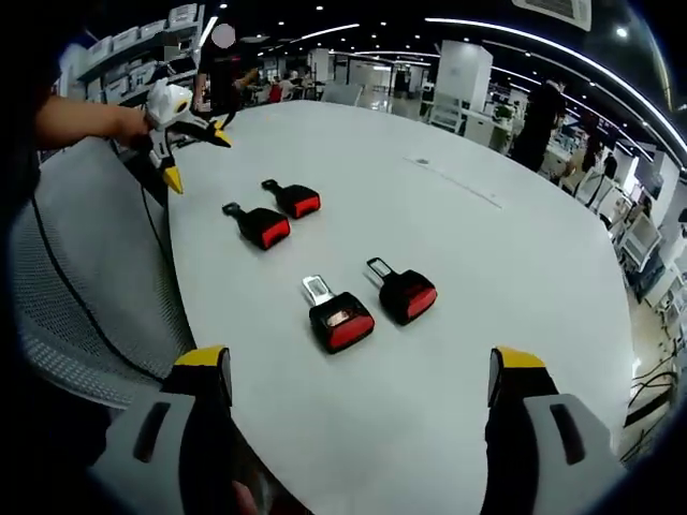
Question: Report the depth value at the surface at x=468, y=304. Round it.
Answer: 10in.

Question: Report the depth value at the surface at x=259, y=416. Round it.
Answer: 6in.

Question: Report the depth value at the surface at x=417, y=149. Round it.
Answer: 27in.

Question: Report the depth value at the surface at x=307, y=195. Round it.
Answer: 13in.

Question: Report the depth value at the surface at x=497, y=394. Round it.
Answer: 3in.

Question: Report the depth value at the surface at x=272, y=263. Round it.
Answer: 11in.

